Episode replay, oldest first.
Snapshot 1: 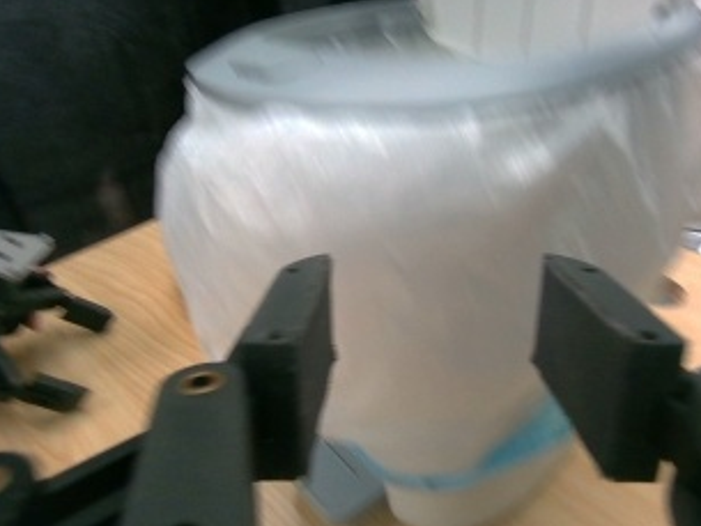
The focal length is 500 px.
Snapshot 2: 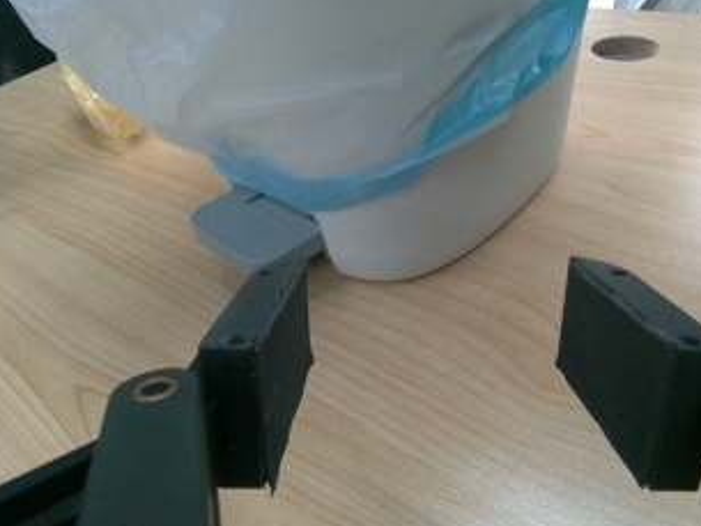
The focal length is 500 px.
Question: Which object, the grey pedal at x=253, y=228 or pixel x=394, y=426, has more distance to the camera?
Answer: The grey pedal at x=253, y=228.

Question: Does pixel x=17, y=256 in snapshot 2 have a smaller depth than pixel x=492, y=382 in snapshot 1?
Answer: No.

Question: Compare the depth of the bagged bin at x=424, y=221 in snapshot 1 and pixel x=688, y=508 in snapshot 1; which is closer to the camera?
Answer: Pixel x=688, y=508 in snapshot 1.

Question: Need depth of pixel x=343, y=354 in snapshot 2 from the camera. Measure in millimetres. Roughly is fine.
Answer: 213 mm.

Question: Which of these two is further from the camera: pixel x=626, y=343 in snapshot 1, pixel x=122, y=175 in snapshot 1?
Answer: Pixel x=122, y=175 in snapshot 1.

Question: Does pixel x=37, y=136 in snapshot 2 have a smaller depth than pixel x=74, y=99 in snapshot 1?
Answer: Yes.

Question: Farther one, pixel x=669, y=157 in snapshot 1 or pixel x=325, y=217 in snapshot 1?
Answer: Pixel x=669, y=157 in snapshot 1.

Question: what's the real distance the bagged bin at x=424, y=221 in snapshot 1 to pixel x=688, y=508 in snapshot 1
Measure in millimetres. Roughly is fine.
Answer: 88 mm.

